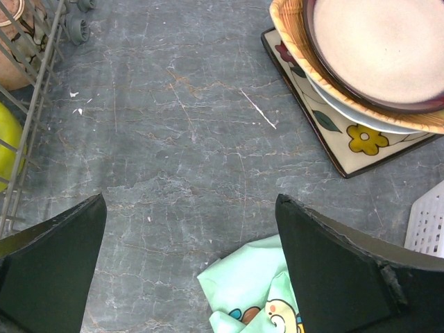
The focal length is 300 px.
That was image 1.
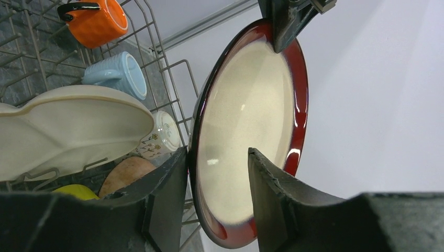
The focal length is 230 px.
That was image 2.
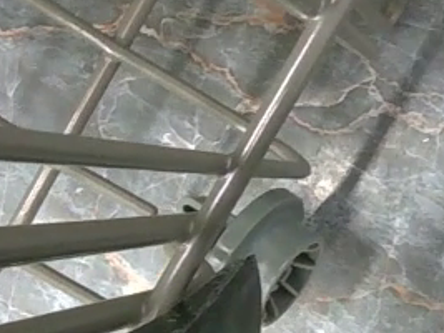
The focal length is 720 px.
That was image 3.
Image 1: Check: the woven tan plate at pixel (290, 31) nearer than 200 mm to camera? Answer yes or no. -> No
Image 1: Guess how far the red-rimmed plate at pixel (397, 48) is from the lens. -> Around 342 mm.
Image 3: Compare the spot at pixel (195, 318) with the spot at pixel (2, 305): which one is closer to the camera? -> Looks like the spot at pixel (195, 318).
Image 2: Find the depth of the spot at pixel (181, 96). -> The depth is 816 mm.
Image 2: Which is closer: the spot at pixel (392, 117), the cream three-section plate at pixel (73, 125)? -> The cream three-section plate at pixel (73, 125).
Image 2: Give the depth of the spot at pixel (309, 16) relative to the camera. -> Its depth is about 179 mm.
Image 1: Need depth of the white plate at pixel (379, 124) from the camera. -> Looks like 331 mm.
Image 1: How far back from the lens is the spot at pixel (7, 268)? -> Roughly 66 mm.
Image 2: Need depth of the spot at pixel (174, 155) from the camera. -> 125 mm.
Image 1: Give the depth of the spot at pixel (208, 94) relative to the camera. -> Roughly 379 mm.
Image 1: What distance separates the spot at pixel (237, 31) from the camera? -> It's 408 mm away.
